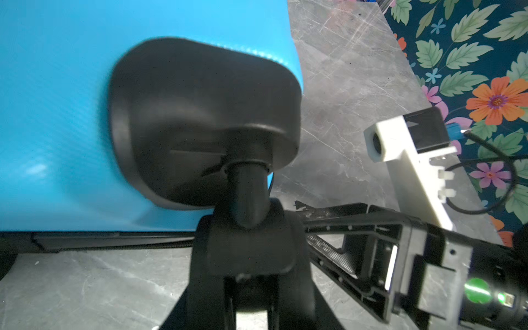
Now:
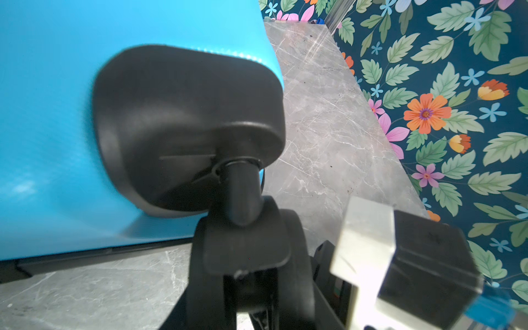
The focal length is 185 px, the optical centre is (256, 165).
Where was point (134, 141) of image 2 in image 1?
moved
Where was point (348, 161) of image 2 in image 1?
hidden
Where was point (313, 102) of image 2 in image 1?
[358, 84]
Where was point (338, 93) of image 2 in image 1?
[387, 76]
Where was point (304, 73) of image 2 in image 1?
[349, 53]
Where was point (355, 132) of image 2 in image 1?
hidden
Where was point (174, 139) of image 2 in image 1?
moved
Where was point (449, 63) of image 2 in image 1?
out of view
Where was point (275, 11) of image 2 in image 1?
out of view
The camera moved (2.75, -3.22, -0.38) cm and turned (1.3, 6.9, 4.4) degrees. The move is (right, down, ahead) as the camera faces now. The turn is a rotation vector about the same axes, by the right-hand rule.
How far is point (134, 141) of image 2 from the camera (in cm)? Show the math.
Same point in image 1: it moved, so can't triangulate
Depth ≈ 5.6 cm
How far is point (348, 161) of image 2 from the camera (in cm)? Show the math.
Same point in image 1: hidden, so can't triangulate
Depth ≈ 41.3 cm
